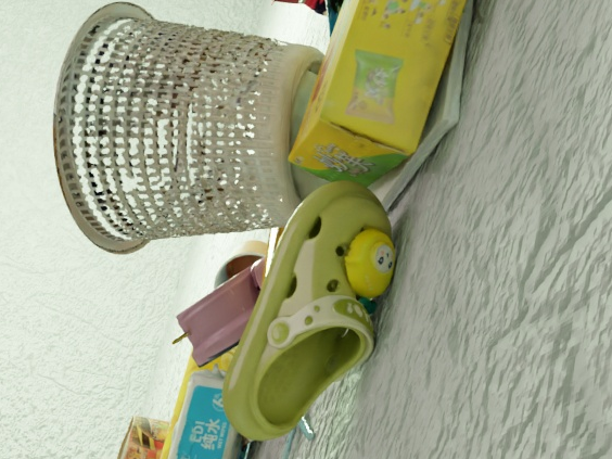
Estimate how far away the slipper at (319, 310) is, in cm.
67.4
